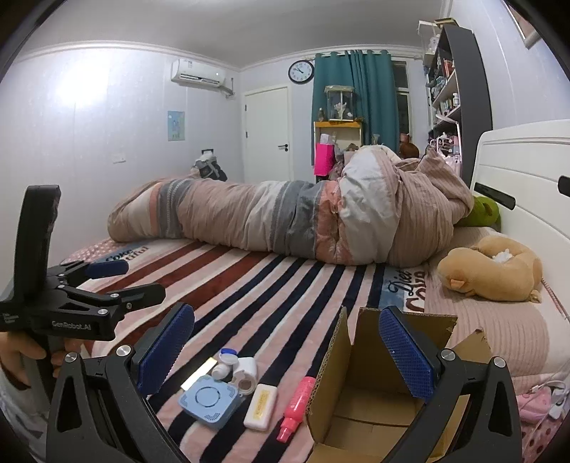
1. I want to know how far point x=207, y=412 is from the camera.
A. 9.2 inches
B. 4.3 inches
A
2. nearer the camera? point x=357, y=229 or point x=310, y=333
A. point x=310, y=333
B. point x=357, y=229
A
3. Point x=336, y=217 vs point x=267, y=177: is the first one farther from the camera?
A. No
B. Yes
A
4. how far away is point x=247, y=74 from the camera in this shot
A. 113.6 inches
B. 469.6 inches
C. 231.0 inches
A
5. If I drew a straight line from point x=310, y=333 to point x=182, y=78, how long would it be?
A. 57.0 inches
B. 121.1 inches
C. 12.6 inches
D. 26.8 inches
B
6. Checking: how far is point x=182, y=78 from my camera right now?
A. 35.6 inches
B. 78.0 inches
B
7. Determine the distance from point x=357, y=229 to point x=207, y=412.
A. 22.4 inches
B. 12.7 inches
C. 7.2 inches
D. 39.6 inches
A
